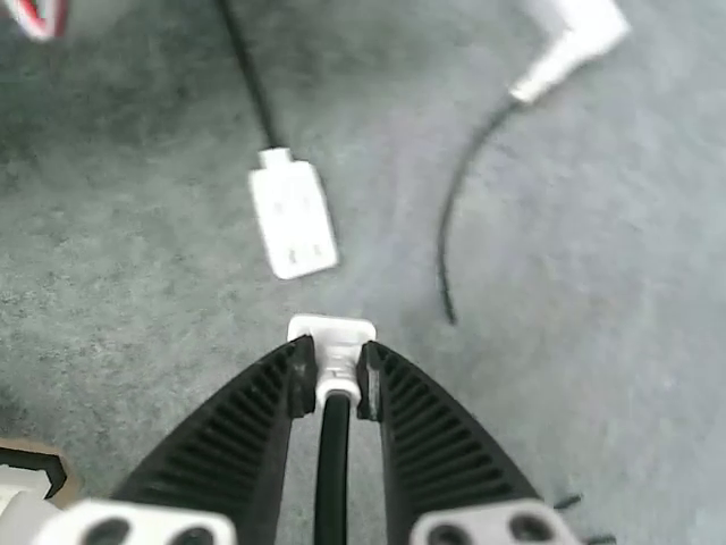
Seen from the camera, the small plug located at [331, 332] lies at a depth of six inches.
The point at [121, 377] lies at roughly ten inches from the camera.
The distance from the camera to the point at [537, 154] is eleven inches.
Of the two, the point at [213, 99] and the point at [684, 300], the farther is the point at [684, 300].
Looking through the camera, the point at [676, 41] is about eleven inches away.
